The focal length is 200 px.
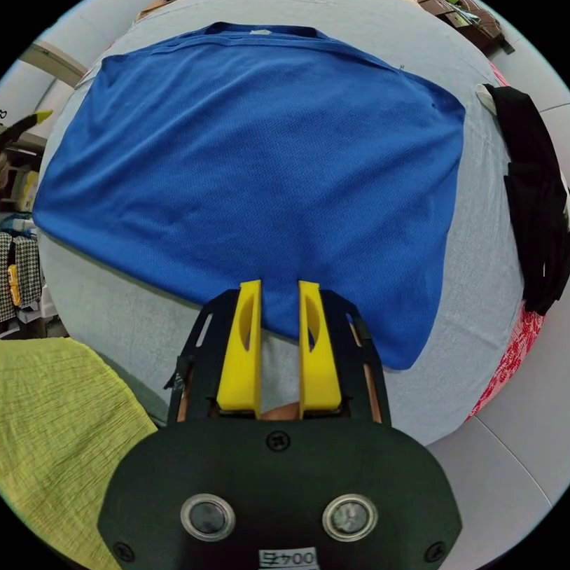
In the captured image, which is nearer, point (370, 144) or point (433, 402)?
point (370, 144)

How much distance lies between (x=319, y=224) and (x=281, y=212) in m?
0.044

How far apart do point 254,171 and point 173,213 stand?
11.0cm

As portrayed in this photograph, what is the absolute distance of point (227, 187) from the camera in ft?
0.670

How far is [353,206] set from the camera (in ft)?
0.668

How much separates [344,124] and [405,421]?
479mm

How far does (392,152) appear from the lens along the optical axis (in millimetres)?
187

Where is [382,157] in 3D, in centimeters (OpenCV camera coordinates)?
(11.7, -15.3, 19.1)

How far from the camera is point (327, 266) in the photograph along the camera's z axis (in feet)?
0.689

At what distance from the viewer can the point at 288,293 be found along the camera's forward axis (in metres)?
0.215

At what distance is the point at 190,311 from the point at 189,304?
0.010 m

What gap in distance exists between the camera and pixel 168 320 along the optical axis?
0.773 feet

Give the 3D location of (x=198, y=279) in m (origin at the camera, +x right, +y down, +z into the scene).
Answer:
(-0.101, -0.007, 0.217)

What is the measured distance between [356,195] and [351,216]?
0.027 meters

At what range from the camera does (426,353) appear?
0.245m

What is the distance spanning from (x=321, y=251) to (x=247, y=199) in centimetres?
10.1

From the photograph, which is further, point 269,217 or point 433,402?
point 433,402

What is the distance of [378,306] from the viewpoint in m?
0.209

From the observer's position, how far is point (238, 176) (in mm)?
203

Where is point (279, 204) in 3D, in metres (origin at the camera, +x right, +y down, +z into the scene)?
(-0.006, -0.089, 0.205)
